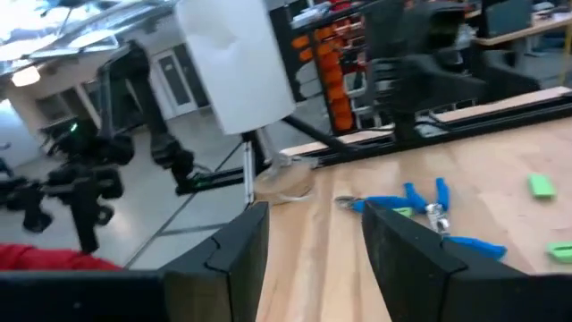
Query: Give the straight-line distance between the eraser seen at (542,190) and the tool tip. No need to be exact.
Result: approx 45 centimeters
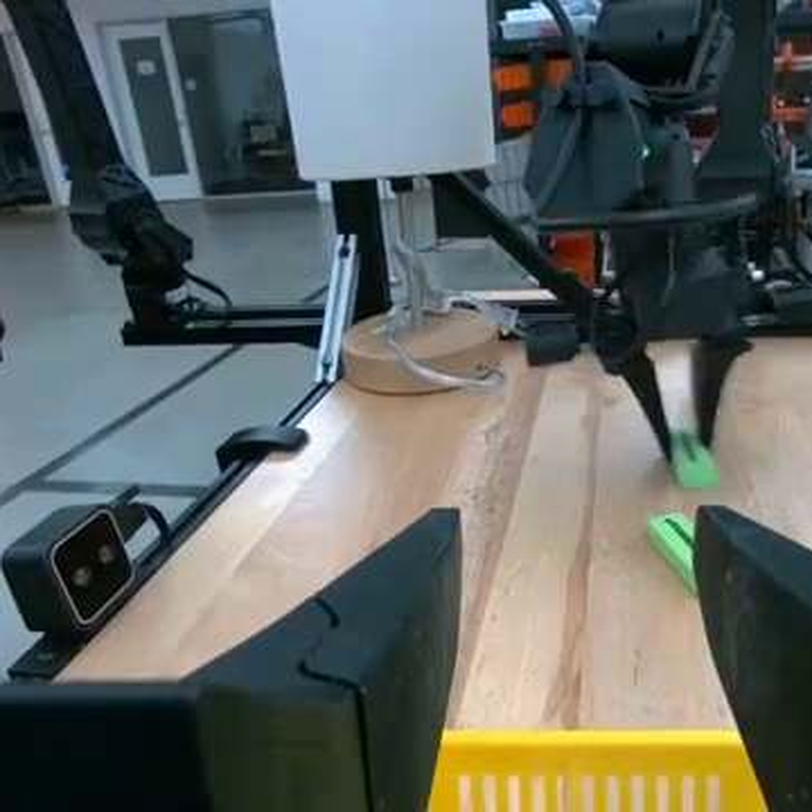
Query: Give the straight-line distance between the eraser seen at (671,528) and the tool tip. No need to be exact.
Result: approx 28 centimeters
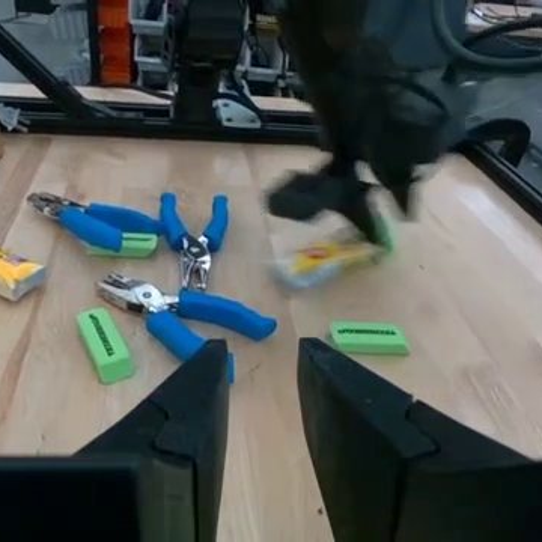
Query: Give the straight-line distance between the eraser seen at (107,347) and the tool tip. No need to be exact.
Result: approx 22 centimeters
